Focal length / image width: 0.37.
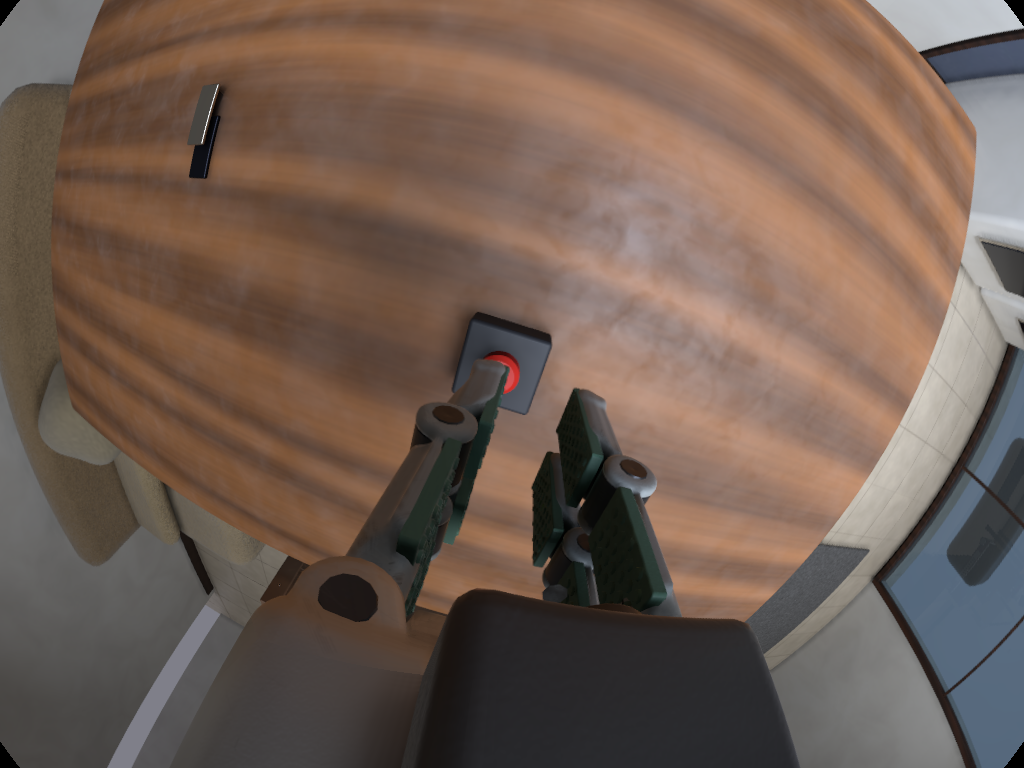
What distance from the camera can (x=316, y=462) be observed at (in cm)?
33.8

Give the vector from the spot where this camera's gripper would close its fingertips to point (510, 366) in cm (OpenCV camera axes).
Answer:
(-0.4, -3.7, 10.9)

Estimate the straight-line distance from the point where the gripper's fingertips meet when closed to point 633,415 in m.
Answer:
0.185

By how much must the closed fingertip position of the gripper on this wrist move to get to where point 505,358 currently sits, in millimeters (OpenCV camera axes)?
(-7, -42, 109)

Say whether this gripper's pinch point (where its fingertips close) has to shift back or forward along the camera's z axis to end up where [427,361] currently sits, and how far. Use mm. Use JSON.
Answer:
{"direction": "forward", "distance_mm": 154}

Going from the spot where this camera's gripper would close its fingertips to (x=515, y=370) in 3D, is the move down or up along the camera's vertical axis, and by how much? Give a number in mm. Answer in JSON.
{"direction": "up", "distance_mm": 35}

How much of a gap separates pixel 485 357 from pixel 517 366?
0.022m

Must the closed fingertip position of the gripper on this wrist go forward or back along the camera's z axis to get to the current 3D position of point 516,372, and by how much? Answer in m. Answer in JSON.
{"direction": "forward", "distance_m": 0.112}

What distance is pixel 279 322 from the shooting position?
0.927 ft

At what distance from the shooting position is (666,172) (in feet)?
0.717

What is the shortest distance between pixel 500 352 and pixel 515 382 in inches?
0.87

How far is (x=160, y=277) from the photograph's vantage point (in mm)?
270

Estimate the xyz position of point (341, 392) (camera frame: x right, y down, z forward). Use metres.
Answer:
(-0.148, 0.007, 0.304)

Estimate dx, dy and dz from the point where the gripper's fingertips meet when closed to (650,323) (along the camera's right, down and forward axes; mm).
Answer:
(99, -71, 129)

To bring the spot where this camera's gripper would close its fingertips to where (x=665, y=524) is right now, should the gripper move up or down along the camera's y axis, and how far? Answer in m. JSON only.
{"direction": "down", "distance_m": 0.114}

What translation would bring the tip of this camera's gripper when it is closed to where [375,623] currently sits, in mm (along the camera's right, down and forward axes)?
(-20, 5, -94)

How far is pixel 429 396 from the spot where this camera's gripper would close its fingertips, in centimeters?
18.0

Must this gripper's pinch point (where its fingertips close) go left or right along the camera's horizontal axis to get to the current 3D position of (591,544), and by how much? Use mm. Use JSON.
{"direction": "right", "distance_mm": 18}

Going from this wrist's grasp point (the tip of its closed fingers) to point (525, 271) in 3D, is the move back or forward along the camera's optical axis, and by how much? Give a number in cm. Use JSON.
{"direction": "forward", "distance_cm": 12.2}
